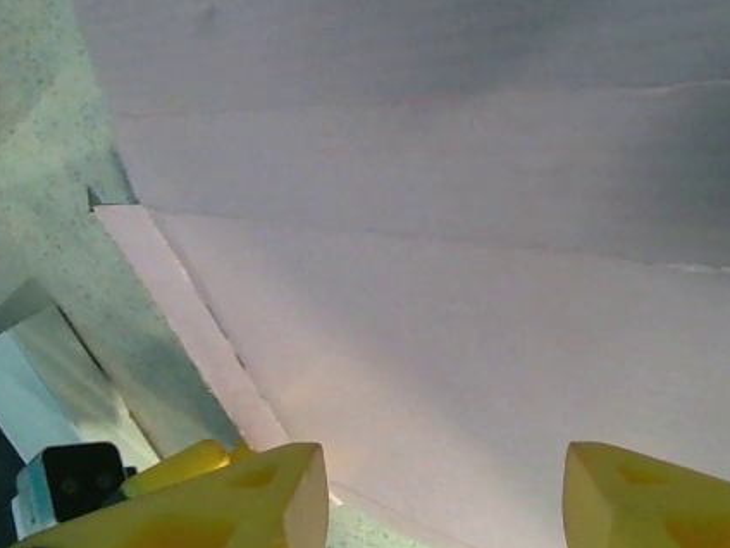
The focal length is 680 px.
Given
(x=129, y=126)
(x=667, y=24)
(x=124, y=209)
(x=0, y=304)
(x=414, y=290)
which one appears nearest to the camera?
(x=667, y=24)

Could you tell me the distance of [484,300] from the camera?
180 mm

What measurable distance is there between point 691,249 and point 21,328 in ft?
1.246

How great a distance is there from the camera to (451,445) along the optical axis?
0.226 meters

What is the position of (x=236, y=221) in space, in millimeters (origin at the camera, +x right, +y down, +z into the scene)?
(-45, -19, 243)

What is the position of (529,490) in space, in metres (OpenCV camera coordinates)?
(0.051, 0.067, 0.210)

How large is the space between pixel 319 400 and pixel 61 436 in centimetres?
25.4

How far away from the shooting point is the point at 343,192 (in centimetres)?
19.6

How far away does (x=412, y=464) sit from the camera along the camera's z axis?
24.9 centimetres

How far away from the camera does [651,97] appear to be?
0.121 meters

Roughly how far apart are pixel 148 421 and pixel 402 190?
300 millimetres

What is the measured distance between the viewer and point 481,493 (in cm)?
22.9

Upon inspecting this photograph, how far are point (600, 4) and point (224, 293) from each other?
0.642 feet

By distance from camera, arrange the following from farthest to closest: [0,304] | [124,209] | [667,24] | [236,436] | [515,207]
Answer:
[0,304] > [236,436] > [124,209] > [515,207] > [667,24]

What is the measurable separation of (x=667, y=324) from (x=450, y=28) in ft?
0.267

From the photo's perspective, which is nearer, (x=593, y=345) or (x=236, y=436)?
(x=593, y=345)

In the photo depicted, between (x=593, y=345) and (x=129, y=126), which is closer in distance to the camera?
(x=593, y=345)

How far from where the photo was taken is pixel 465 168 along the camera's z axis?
16.1cm

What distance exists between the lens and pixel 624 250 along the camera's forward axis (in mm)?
143

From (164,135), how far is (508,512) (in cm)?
17.6

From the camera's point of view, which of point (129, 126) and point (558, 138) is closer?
point (558, 138)

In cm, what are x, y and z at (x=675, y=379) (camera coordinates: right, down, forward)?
(7.2, 2.5, 15.1)

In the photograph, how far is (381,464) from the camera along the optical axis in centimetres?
26.3
